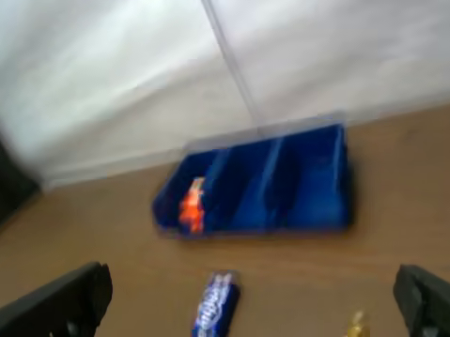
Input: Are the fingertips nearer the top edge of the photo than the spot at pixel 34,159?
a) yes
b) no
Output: b
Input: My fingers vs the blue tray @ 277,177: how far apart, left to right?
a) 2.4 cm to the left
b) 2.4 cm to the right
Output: b
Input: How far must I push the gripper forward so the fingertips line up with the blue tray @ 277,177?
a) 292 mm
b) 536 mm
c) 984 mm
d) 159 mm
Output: a
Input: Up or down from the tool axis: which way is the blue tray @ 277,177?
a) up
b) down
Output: b
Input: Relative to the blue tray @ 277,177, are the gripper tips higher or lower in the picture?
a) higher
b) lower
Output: b
